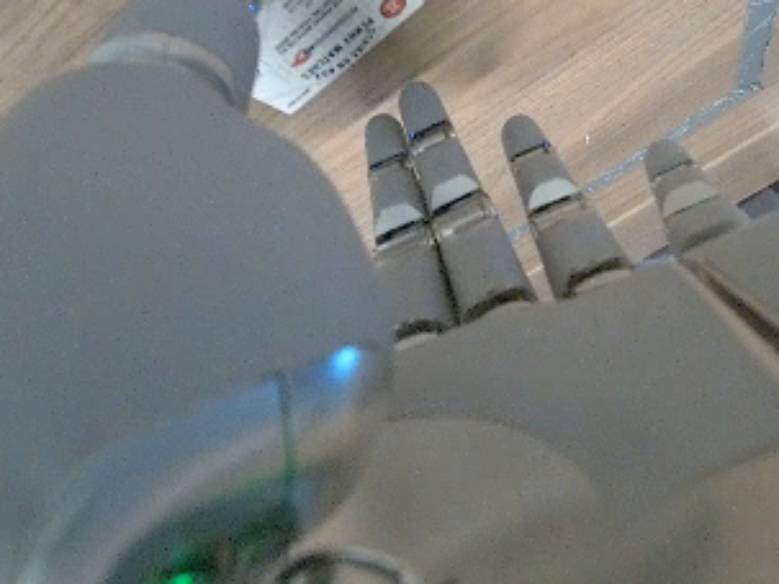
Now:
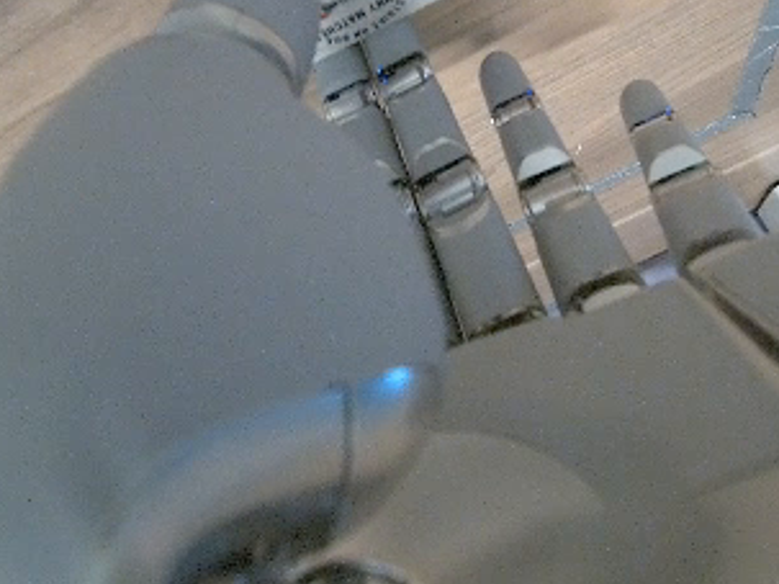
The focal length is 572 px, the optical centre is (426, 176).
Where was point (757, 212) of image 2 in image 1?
out of view
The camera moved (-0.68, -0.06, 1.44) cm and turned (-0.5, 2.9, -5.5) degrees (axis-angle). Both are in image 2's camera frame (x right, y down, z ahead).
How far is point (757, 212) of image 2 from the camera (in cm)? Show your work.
Same point in image 1: out of view, so can't triangulate
Depth by eye ≈ 57.8 cm
